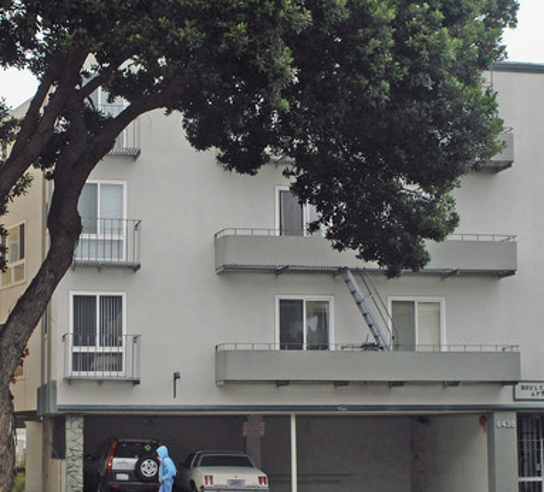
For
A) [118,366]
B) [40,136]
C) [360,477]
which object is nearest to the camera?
[40,136]

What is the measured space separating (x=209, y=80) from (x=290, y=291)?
54.7ft

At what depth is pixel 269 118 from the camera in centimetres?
1486

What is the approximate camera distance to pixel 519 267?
3064 cm

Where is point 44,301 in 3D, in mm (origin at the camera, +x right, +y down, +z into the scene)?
(-2778, 678, 14047)

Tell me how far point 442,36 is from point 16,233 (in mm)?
21366

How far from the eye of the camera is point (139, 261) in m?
28.7

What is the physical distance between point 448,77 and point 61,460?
1843cm

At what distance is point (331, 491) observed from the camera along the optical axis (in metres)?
32.9

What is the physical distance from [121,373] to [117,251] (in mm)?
3048

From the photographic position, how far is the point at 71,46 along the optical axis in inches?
491

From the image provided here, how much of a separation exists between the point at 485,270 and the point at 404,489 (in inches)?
302

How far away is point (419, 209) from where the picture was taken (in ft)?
53.3

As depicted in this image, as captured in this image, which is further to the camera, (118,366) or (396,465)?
(396,465)

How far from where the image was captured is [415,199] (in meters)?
16.5

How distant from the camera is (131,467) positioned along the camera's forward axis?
90.1ft

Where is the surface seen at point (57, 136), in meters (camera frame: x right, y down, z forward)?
(-3.02, -1.54, 16.24)

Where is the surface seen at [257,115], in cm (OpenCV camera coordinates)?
(-19, -171, 1515)

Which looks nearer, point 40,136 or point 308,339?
point 40,136

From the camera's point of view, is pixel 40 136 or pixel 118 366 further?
pixel 118 366

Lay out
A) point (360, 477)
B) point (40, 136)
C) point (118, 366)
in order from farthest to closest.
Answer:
point (360, 477) > point (118, 366) > point (40, 136)

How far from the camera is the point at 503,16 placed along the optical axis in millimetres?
16933

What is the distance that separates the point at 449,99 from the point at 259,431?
1698 cm
